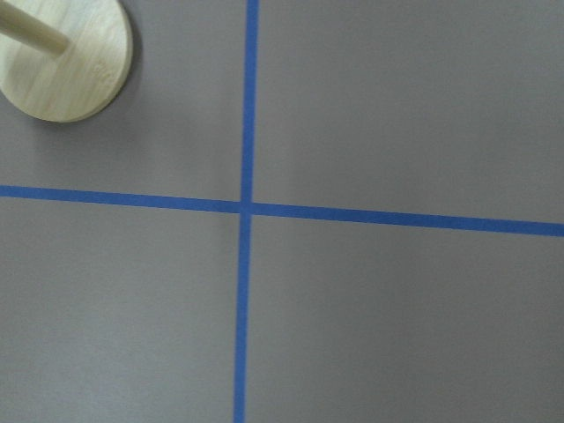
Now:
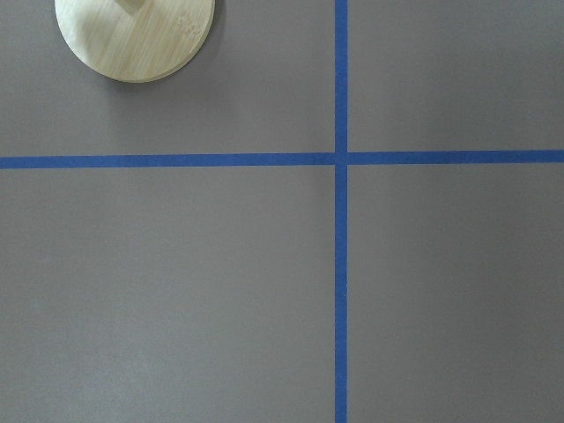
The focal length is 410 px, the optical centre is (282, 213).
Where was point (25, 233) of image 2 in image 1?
out of view
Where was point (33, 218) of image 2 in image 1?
out of view
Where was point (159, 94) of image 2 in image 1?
[82, 135]
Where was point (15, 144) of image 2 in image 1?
out of view
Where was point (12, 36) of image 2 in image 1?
out of view
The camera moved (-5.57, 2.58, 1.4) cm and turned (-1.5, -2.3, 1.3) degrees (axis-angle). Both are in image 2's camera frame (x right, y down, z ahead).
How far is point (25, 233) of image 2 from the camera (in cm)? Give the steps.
In image 1: out of view, so can't triangulate
Depth ≈ 35.3 cm
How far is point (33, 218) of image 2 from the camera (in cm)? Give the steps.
In image 1: out of view, so can't triangulate
Depth ≈ 35.2 cm
